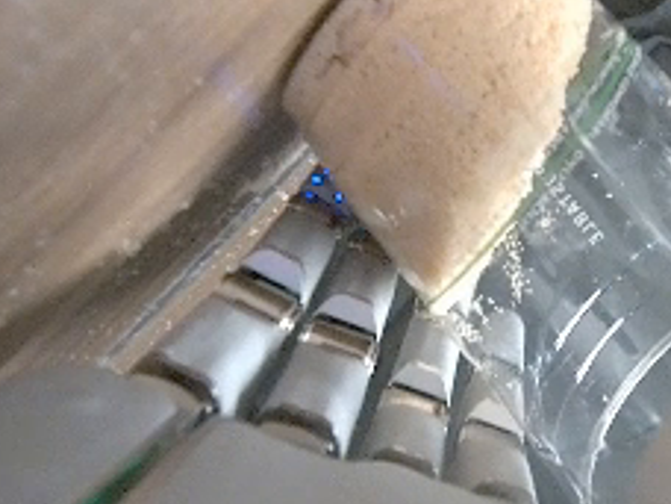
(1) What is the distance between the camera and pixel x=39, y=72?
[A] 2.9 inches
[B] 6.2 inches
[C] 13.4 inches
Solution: A
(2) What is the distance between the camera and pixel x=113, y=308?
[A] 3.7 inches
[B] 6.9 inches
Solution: B
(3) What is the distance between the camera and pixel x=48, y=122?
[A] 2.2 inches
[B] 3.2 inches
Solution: B
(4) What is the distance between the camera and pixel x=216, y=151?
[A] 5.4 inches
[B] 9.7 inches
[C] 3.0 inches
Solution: A
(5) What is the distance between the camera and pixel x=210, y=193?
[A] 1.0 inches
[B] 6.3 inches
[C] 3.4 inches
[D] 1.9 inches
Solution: B
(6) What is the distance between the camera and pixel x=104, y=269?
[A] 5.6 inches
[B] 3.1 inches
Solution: A
